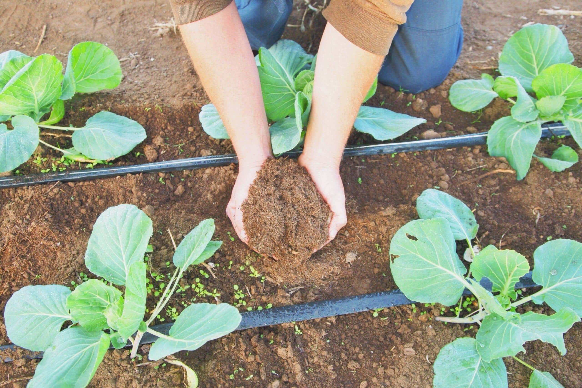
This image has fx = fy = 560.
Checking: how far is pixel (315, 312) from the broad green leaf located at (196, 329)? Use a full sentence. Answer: The distance of pixel (315, 312) from the broad green leaf located at (196, 329) is about 18.5 centimeters.
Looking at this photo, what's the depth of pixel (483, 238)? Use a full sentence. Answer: The photo places pixel (483, 238) at a depth of 89.6 centimeters.
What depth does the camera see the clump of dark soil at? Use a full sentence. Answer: The distance from the camera to the clump of dark soil comes out to 80.2 centimeters.
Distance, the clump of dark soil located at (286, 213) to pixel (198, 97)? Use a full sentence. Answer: Taking depth into account, the clump of dark soil located at (286, 213) and pixel (198, 97) are 35.2 centimeters apart.
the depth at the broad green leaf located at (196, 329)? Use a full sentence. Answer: The z-distance from the camera to the broad green leaf located at (196, 329) is 70.4 centimeters.
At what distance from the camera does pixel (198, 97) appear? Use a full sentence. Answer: The camera is separated from pixel (198, 97) by 103.5 centimeters.
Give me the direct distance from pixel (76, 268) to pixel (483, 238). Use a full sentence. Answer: Between pixel (76, 268) and pixel (483, 238), the distance is 63.0 centimeters.
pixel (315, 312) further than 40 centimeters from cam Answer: Yes
